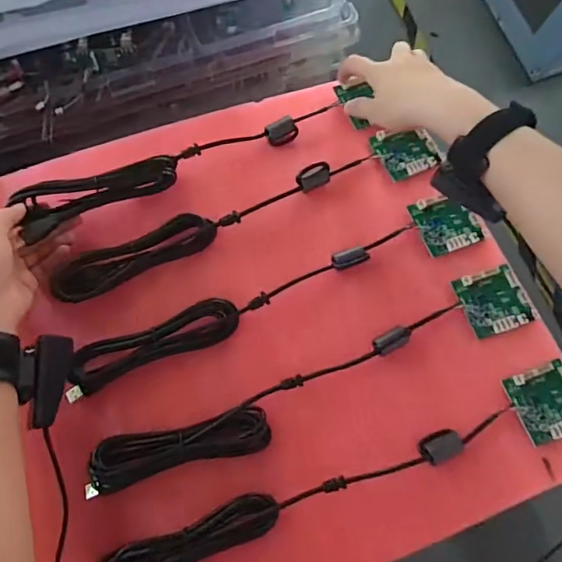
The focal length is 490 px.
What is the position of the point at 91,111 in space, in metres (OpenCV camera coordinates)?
(-0.224, -0.200, 0.562)

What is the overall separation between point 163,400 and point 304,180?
0.24m

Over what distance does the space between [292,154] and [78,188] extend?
211 mm

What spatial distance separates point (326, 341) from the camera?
1.414 feet

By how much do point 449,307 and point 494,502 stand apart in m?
0.16

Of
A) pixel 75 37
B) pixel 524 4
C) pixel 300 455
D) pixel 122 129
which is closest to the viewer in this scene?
pixel 300 455

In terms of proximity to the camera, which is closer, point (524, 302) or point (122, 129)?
point (524, 302)

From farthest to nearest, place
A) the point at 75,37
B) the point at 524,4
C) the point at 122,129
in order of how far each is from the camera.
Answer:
the point at 524,4 > the point at 122,129 > the point at 75,37

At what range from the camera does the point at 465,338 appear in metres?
0.44

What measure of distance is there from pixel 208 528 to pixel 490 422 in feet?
0.80

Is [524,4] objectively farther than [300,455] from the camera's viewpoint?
Yes

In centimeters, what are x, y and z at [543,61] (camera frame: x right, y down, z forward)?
(61.4, -51.5, 116.1)

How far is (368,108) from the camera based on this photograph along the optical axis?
468 millimetres

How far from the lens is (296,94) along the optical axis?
0.52 meters

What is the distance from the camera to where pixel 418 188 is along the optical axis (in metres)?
0.48

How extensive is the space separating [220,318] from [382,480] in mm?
192

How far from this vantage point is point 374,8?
4.236 feet

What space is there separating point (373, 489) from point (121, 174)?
35.3 centimetres

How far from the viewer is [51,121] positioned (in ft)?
1.76

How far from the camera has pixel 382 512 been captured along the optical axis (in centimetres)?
40.1

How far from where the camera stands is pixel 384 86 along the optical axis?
1.468 feet

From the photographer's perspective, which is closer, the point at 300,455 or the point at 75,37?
the point at 300,455

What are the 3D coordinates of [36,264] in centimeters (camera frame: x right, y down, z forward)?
(-21.8, -1.5, 42.2)
